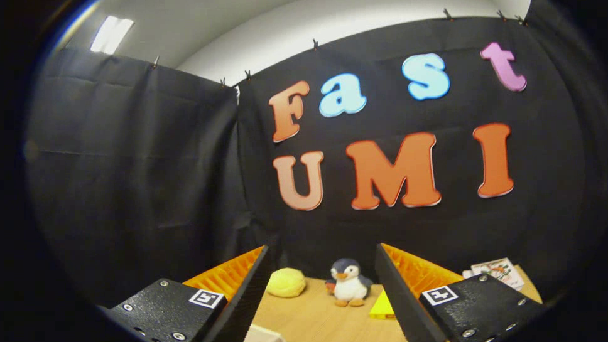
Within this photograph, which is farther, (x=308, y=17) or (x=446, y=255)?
(x=308, y=17)

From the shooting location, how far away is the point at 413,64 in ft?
2.141

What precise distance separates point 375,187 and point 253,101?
3.142 feet

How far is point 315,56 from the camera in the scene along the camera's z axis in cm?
94.1

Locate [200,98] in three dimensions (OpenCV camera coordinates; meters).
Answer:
(-0.668, -0.512, 1.117)

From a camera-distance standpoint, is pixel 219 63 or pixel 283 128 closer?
pixel 283 128

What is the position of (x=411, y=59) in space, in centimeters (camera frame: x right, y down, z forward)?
(44.1, -53.4, 65.4)

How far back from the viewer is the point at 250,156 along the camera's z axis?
1.217 m

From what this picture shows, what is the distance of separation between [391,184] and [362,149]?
20.5 centimetres

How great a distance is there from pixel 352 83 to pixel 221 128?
826 millimetres

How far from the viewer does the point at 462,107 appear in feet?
1.841

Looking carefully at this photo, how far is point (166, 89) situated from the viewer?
2.974 feet

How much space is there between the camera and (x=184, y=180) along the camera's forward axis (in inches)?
38.64

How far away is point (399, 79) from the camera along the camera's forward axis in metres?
0.697

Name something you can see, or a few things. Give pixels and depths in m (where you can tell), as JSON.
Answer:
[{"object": "small penguin plush", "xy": [349, 283], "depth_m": 0.597}, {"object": "printed card", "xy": [498, 271]}, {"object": "yellow wedge", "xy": [382, 307], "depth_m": 0.466}, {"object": "wooden table", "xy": [322, 324]}]

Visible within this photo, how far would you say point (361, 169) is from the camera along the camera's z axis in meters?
0.822

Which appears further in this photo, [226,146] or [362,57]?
[226,146]

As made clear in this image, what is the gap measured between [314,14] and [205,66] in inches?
51.11
